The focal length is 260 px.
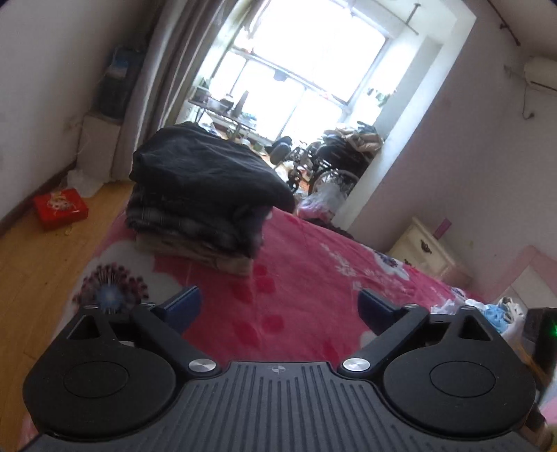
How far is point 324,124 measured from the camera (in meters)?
3.248

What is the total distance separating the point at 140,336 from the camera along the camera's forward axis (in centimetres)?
7.6

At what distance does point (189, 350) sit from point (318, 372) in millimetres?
37

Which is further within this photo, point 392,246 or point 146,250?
point 392,246

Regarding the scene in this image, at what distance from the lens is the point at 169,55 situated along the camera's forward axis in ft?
3.379

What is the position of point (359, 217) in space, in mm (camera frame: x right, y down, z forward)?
(596, -88, 1930)

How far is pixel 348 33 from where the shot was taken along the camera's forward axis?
2.557m

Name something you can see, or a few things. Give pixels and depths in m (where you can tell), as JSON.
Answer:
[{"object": "wooden floor", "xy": [42, 250]}, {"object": "red flowered blanket", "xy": [313, 271], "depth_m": 0.636}, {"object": "red box", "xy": [61, 208], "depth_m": 0.828}, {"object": "cream nightstand", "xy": [423, 250], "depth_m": 1.630}]

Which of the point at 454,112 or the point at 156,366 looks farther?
the point at 454,112

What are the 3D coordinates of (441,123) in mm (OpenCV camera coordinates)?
(1185, -784, 1558)

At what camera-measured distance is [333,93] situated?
9.946ft

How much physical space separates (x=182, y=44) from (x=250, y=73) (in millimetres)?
2028

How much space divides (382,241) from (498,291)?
1.054 m

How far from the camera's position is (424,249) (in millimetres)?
1618

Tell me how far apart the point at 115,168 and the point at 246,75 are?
2.325 metres

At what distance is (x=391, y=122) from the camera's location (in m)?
2.208

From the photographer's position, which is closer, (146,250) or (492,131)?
(146,250)

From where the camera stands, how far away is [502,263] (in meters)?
1.290
